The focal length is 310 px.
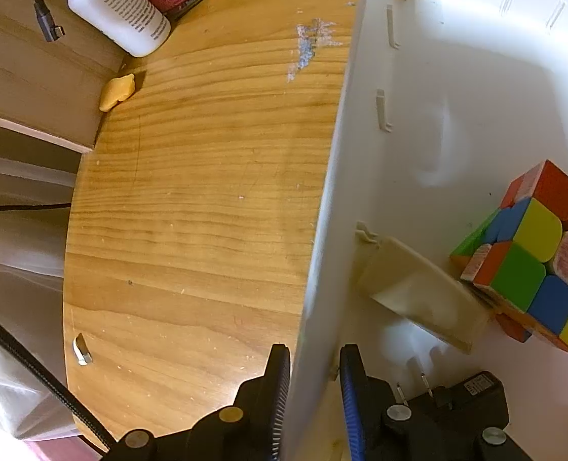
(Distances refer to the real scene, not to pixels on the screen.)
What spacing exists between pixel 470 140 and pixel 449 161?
0.062 feet

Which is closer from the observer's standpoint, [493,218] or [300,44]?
[493,218]

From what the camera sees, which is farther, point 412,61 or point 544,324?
point 412,61

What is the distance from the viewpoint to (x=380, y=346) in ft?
0.495

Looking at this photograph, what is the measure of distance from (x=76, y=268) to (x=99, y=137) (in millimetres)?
125

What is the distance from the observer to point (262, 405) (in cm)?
7.7

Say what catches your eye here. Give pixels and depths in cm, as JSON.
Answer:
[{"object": "colour cube", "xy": [544, 255], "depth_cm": 8.9}, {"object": "yellow scrap", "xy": [116, 90], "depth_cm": 24.0}, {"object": "black plug adapter", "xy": [469, 392], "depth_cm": 12.4}, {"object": "cream card", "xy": [418, 285], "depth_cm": 12.3}, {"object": "white plastic bin", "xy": [473, 88], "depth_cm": 14.8}]

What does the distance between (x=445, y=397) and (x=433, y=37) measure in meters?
0.218

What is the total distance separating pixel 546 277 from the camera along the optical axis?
87mm

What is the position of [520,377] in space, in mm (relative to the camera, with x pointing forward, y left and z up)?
(124, -135, -80)

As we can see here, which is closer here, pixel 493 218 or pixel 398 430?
pixel 398 430

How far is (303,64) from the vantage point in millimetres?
205

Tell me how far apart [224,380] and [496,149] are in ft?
0.746

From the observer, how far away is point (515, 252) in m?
0.092

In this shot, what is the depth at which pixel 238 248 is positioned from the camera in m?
0.202

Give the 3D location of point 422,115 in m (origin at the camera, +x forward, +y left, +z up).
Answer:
(0.157, -0.077, 0.068)

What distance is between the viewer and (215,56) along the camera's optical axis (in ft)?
0.748

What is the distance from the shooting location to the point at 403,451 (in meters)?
0.056
